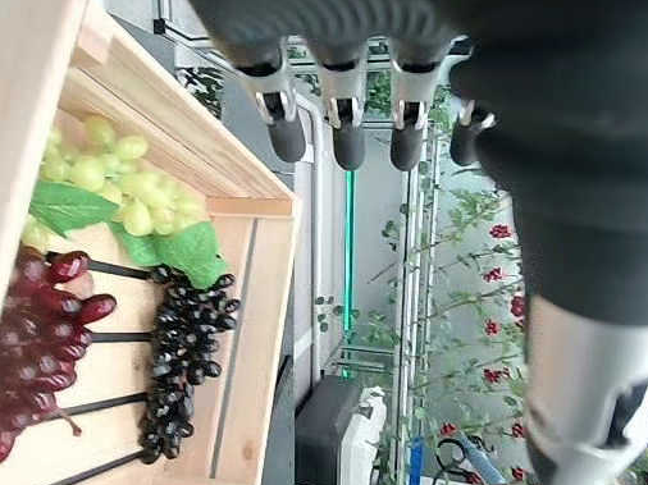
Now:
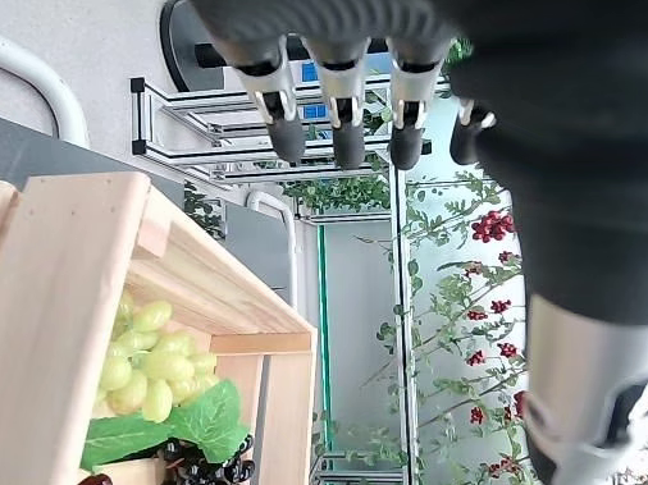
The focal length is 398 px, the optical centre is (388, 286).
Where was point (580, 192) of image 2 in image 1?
on the gripper
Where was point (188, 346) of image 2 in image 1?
[174, 189]
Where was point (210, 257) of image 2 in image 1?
[162, 85]
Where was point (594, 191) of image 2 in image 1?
on the gripper
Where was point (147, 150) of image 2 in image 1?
[167, 30]
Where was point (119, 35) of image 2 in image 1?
out of view
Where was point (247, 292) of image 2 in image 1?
[214, 136]
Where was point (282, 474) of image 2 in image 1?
[262, 314]
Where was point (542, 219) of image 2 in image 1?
on the gripper
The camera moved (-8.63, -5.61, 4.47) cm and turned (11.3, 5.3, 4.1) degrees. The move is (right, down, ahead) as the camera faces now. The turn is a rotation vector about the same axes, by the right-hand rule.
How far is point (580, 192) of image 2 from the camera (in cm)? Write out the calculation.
Same point in image 1: it moves with the camera, so can't triangulate
Depth by eye ~ 5.7 cm
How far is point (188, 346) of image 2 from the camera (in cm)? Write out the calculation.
Same point in image 1: (174, 189)
Lens distortion: small
With the camera's turn undone = (174, 189) rotated by (-11.3, -5.3, -4.1) degrees = (126, 283)
Parallax in y = 283 - 346 = -63 px
Pixels from centre = 283 - 286 = -3 px
Depth = (focal length * move down - pixels from centre * move ahead) / parallax = (398 * (-5.61) - (-3) * 4.47) / (-63) = (-2232.78 - (-13.41)) / (-63) = -2219.37 / (-63) = 35.2 cm
